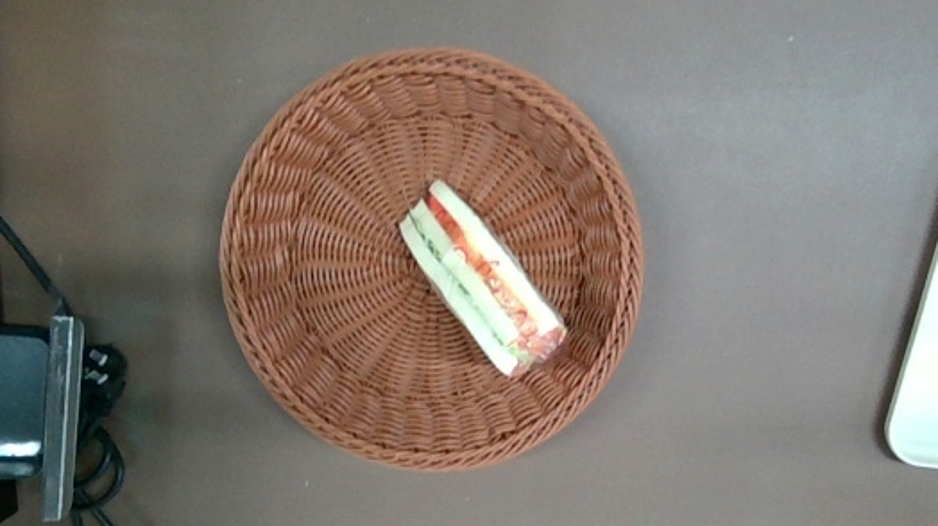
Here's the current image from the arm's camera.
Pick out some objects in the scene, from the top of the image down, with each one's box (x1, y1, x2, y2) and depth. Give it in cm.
1. round wicker basket: [220, 48, 643, 471]; 52.6 cm
2. wrapped sandwich: [399, 181, 566, 376]; 44.4 cm

